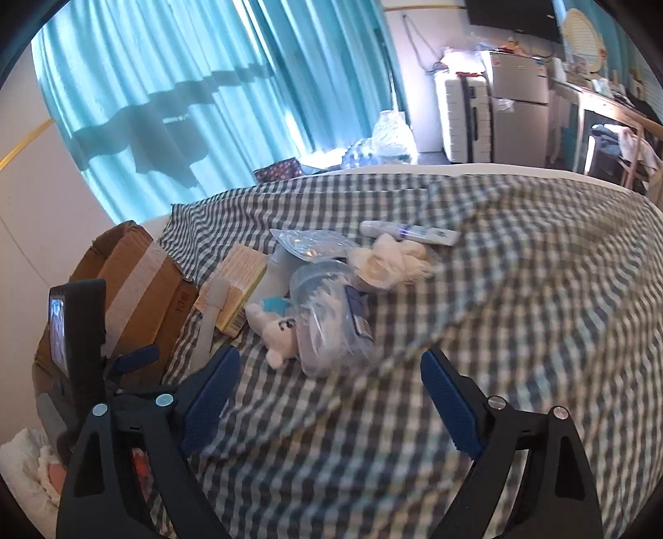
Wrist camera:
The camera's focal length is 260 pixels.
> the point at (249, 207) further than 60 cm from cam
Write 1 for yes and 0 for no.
0
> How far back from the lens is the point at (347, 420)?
Roughly 19 cm.
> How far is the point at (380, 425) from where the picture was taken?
Roughly 18 cm.
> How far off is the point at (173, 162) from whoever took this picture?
Roughly 86 cm.
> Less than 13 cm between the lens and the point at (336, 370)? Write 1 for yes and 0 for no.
0
